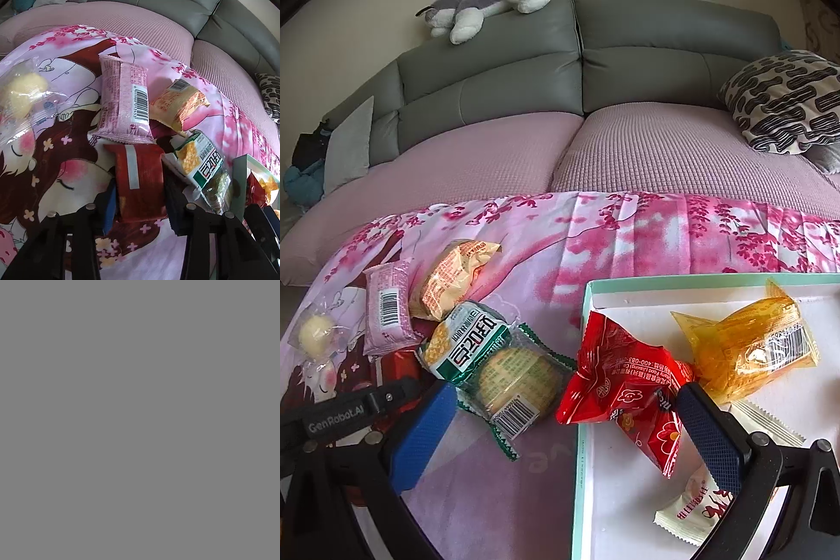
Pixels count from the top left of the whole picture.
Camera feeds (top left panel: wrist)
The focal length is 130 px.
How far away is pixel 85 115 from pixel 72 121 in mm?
15

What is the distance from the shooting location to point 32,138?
0.108 metres

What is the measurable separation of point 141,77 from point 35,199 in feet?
0.551

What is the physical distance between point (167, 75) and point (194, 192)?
7.08 inches

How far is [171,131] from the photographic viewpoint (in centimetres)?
16.4

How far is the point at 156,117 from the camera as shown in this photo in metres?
0.144

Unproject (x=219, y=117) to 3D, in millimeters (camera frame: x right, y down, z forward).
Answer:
(146, -44, 210)

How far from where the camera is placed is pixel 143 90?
5.16 inches

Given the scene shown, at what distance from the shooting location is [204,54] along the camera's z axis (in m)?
0.395

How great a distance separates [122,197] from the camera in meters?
0.102

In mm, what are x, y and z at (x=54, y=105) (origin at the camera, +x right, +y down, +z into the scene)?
(-88, -37, 113)

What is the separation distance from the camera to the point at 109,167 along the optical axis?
0.415ft

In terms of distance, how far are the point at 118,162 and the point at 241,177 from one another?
7.14 inches

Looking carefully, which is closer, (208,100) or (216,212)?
(216,212)

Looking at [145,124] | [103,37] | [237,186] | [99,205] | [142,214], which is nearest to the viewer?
[99,205]

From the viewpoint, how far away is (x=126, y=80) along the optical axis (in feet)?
0.408
